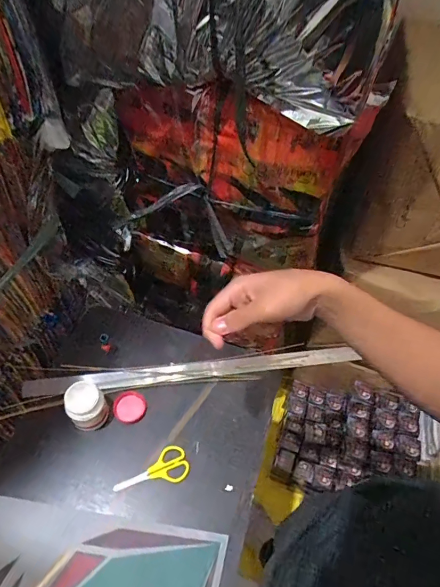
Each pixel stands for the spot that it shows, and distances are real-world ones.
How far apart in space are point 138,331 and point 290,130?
437mm

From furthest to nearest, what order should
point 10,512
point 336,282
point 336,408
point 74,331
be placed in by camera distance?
point 336,408 > point 74,331 > point 10,512 > point 336,282

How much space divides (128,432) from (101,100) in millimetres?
589

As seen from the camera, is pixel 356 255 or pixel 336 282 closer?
pixel 336 282

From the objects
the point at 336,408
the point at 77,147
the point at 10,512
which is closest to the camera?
the point at 10,512

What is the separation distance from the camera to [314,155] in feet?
1.853

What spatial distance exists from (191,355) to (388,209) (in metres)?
0.498

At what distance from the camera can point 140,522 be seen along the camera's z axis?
0.573m

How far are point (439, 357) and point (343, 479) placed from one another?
3.067 ft

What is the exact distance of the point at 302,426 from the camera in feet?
4.223

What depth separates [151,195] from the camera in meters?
0.760

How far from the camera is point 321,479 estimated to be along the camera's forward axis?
1.184 metres

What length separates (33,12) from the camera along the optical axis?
56.1 centimetres

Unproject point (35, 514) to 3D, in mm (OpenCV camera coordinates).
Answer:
(-265, 317, 558)

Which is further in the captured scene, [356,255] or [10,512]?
[356,255]

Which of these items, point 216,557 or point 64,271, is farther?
point 64,271

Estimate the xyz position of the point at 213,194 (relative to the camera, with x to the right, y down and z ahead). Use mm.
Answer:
(-11, -172, 674)

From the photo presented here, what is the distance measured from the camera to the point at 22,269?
2.332 ft

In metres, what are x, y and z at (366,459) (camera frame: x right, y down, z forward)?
(0.421, 0.477, 1.116)

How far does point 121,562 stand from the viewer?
1.794 ft

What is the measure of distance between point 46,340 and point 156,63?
57.8cm

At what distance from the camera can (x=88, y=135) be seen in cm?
77.2

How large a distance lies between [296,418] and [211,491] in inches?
29.67
